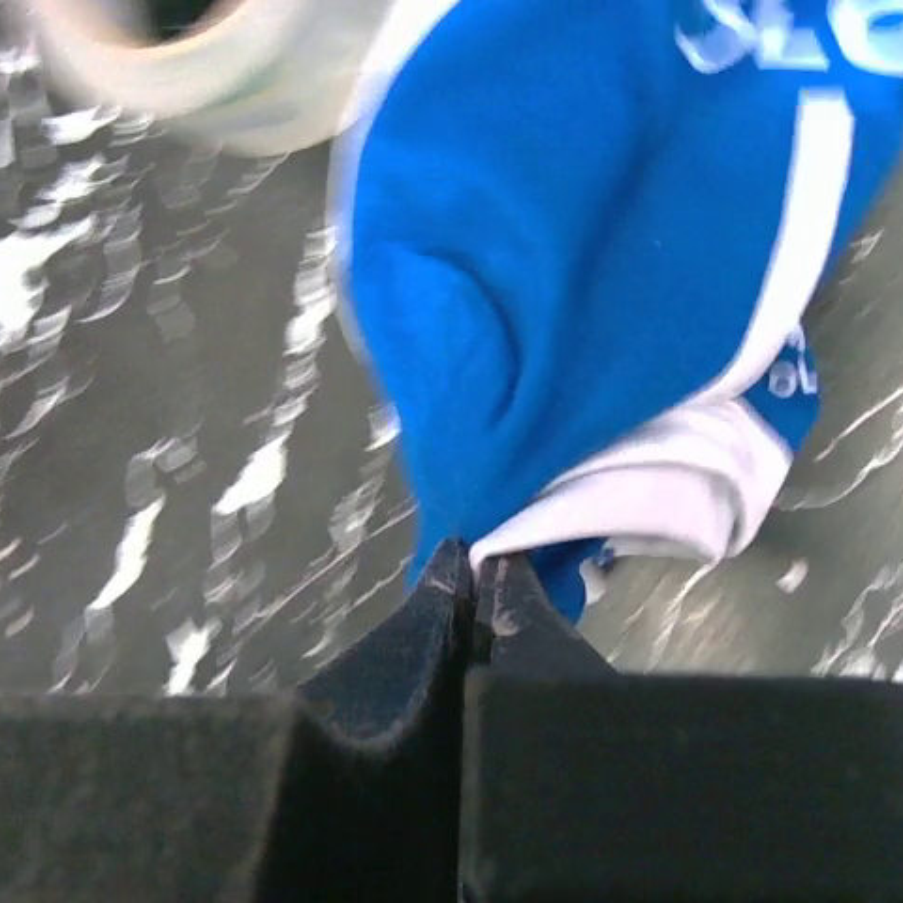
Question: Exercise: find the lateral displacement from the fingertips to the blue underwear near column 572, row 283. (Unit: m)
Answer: 0.018 meters to the right

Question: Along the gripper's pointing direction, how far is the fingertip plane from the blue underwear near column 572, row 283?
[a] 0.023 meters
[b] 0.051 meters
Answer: b

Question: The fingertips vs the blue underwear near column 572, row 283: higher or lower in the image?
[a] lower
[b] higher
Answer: a

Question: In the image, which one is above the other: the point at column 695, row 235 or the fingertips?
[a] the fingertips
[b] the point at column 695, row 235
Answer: b

